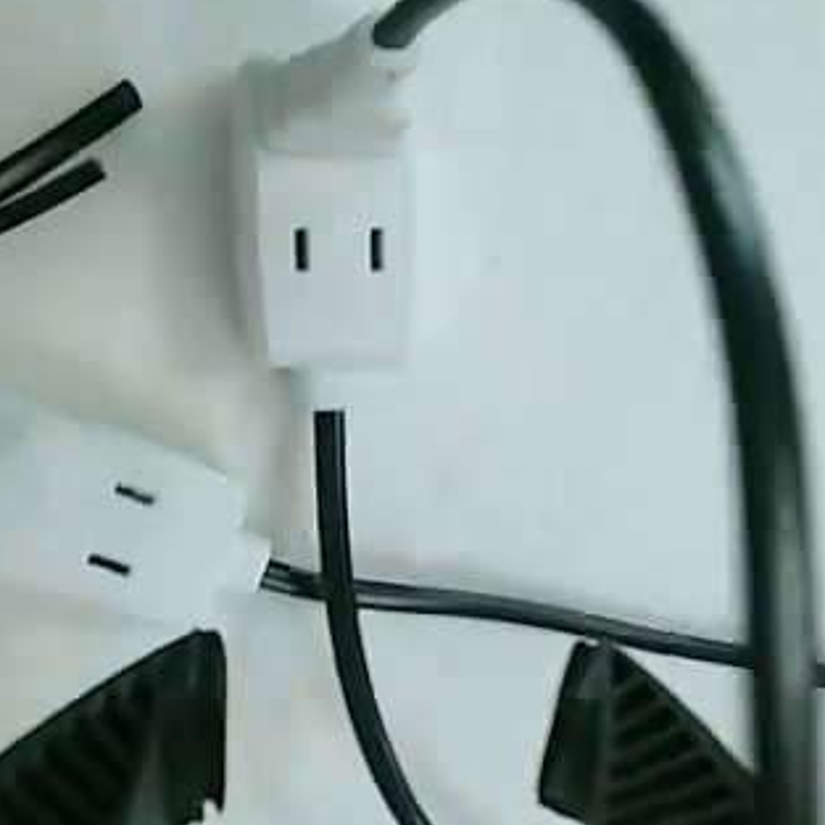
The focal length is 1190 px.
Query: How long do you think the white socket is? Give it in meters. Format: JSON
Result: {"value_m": 0.062}
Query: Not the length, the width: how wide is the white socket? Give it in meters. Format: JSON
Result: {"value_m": 0.030}
